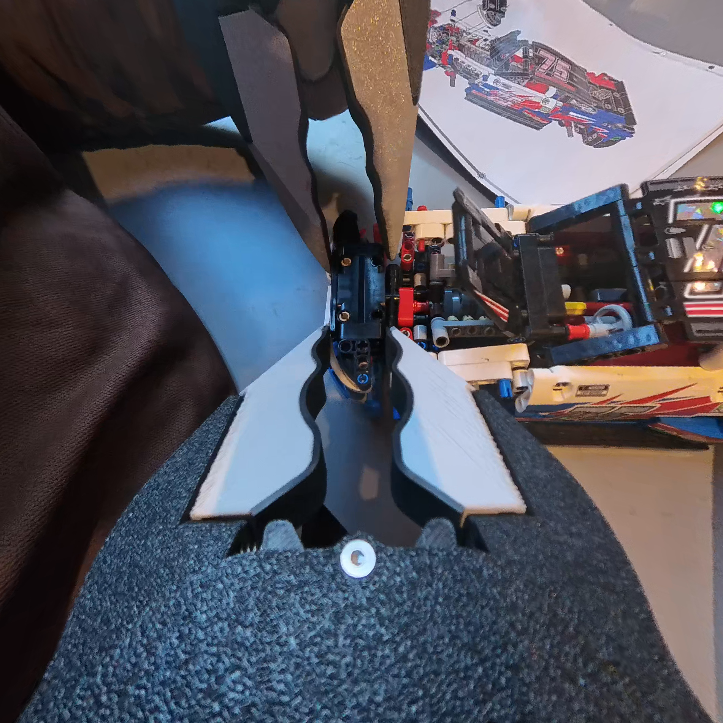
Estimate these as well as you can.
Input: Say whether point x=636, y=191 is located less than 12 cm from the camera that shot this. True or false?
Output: False.
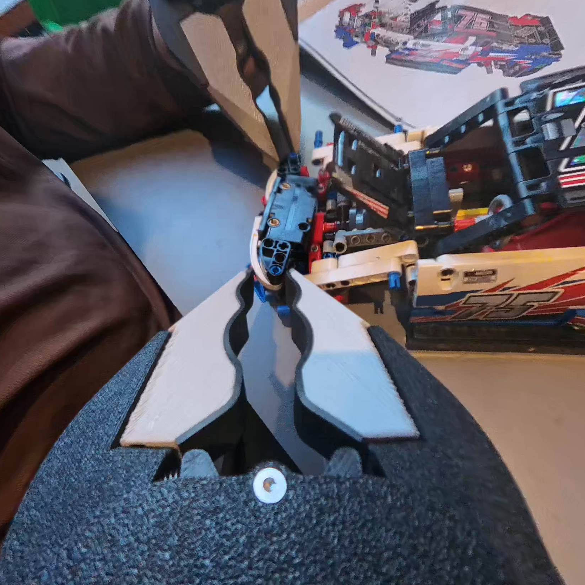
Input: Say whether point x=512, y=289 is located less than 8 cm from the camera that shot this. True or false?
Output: False.
